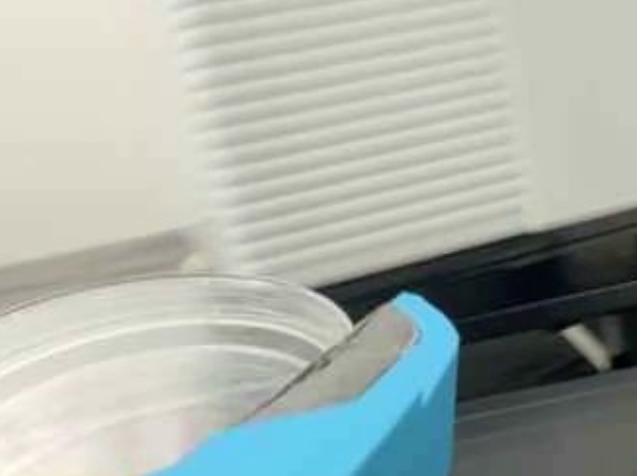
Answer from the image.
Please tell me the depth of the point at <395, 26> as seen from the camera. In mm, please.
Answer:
342 millimeters
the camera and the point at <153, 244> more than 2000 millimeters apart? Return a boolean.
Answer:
false
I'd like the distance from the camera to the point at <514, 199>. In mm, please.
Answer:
362 millimeters
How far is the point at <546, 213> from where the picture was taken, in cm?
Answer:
36.4 centimeters
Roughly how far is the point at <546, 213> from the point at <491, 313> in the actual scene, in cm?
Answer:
7.0 centimeters
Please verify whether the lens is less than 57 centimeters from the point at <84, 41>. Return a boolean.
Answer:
false
